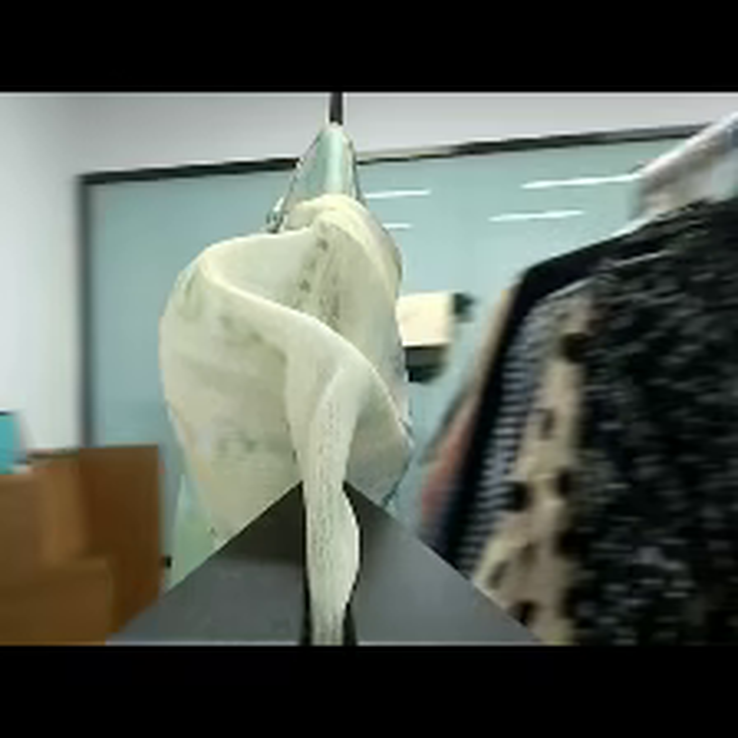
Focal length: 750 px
camera proximity pixel <733, 367> vs pixel <107, 393>: Pixel <733, 367>
depth at pixel <588, 199>: 4.15 m
farther from lens, pixel <614, 416> or pixel <252, 116>: Pixel <252, 116>
